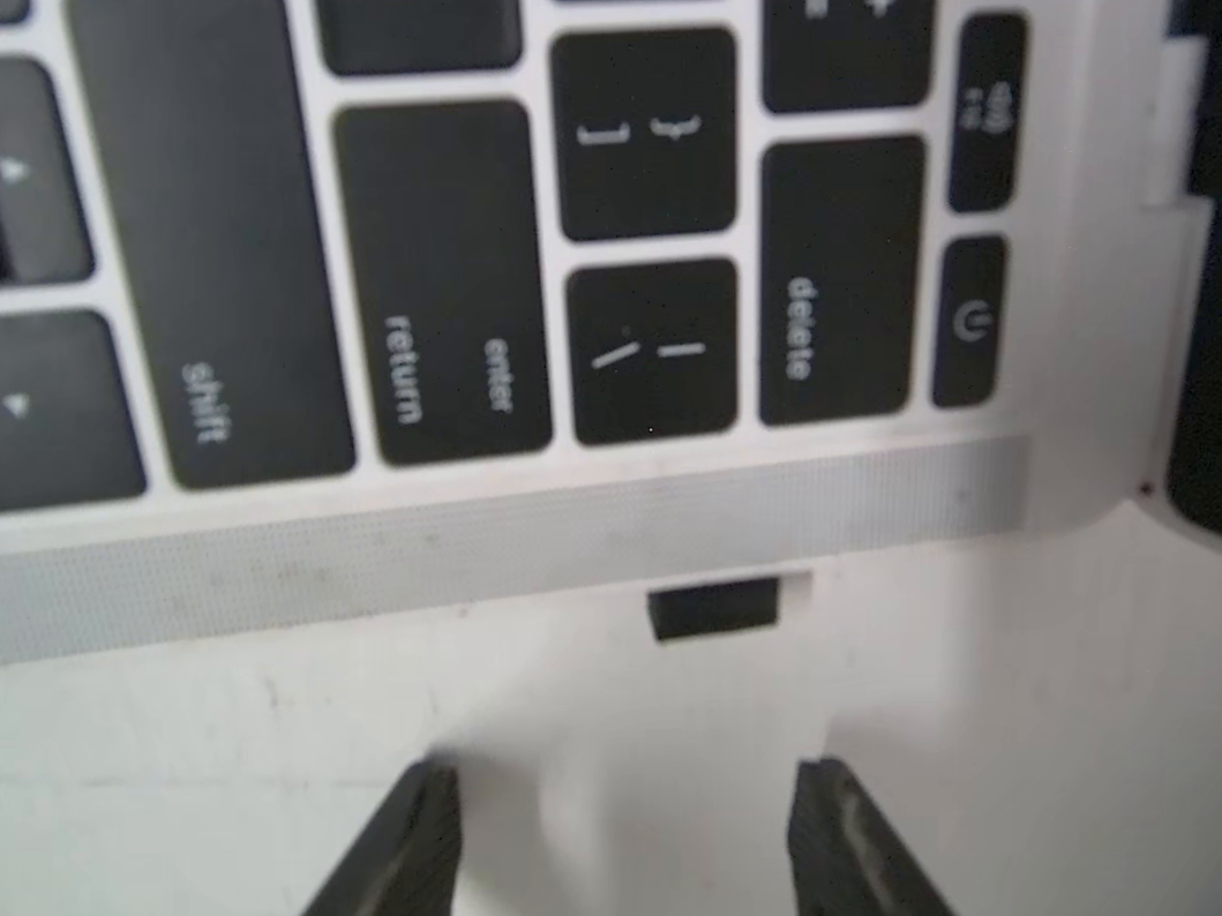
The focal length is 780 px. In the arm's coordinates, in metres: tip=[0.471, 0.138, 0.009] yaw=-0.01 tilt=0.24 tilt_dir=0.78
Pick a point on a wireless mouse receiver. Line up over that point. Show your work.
Wireless mouse receiver: pixel (711, 609)
Going straight down, the gripper lands at: (618, 795)
Offset right in the image ~ 0.010 m
Offset up in the image ~ 0.024 m
Image right, in the arm's axes = (cos(yaw), sin(yaw)) = (cos(-0.01), sin(-0.01)) = (1.000, -0.010)
Image up, in the arm's axes = (-sin(yaw), cos(yaw)) = (0.010, 1.000)
Move = offset right * image right + offset up * image up = 0.010 * (1.000, -0.010) + 0.024 * (0.010, 1.000) = (0.010, 0.024) m
Goal = tip + move = (0.471, 0.138) + (0.010, 0.024) = (0.481, 0.162) m
Distance to move = sqrt(0.010**2 + 0.024**2) = 0.026 m
Lined up already (within 0.02 m)? 0.026 >= 0.02, so no
